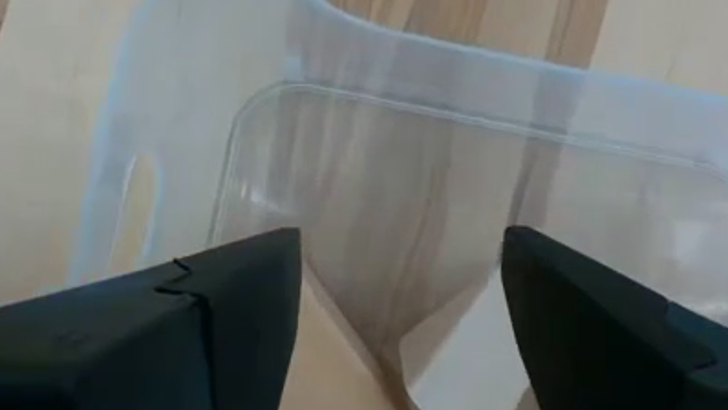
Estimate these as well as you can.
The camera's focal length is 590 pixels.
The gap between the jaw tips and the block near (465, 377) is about 7cm.
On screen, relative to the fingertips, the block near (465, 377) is lower.
